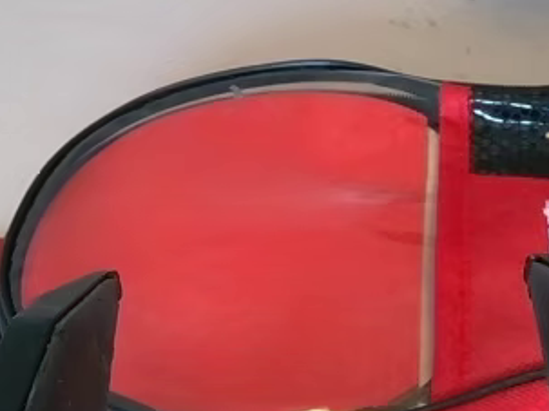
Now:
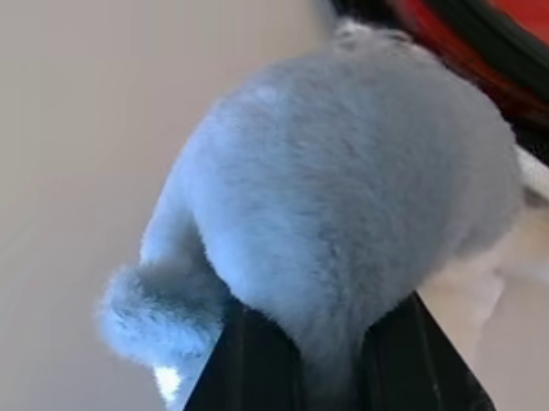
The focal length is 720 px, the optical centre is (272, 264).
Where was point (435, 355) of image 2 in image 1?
on the gripper
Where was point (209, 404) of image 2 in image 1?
on the gripper
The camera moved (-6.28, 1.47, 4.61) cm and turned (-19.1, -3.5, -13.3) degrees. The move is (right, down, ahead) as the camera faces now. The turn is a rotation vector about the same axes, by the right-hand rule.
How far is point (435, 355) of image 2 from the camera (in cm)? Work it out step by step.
Same point in image 1: it moves with the camera, so can't triangulate
Depth ≈ 9.7 cm
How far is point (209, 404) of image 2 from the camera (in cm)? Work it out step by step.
Same point in image 1: it moves with the camera, so can't triangulate
Depth ≈ 9.0 cm
